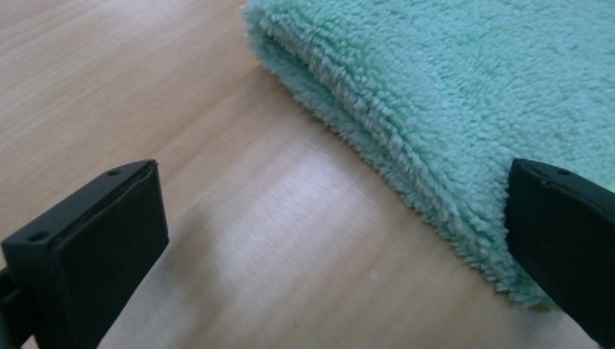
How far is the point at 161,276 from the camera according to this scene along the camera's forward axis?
98 mm

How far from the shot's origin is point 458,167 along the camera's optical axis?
3.39 inches

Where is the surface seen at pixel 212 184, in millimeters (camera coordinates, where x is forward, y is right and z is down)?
(108, -30, 3)

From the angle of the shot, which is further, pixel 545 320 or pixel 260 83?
pixel 260 83

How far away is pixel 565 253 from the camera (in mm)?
66

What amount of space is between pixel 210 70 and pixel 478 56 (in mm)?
91

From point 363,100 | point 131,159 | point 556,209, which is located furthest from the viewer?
point 131,159

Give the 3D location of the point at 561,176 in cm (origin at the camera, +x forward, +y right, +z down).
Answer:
(7.2, 5.5, 0.0)

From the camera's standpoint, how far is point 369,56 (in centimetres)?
9.4

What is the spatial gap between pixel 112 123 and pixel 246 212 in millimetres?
60

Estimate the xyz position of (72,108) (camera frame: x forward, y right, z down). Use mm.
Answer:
(123, -86, -24)

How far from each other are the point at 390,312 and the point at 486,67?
76mm

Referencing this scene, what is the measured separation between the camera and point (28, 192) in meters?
0.111

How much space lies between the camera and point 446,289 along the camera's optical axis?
0.305ft

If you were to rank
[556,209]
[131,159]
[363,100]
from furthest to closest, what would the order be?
[131,159] > [363,100] > [556,209]

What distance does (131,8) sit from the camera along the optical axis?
14.1cm

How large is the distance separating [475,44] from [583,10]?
0.044 m

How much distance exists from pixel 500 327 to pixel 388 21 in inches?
3.61

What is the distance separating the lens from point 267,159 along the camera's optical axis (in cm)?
11.1

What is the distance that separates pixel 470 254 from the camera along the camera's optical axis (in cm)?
8.8

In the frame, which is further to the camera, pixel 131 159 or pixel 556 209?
pixel 131 159

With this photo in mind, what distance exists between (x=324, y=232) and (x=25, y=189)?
0.099 metres
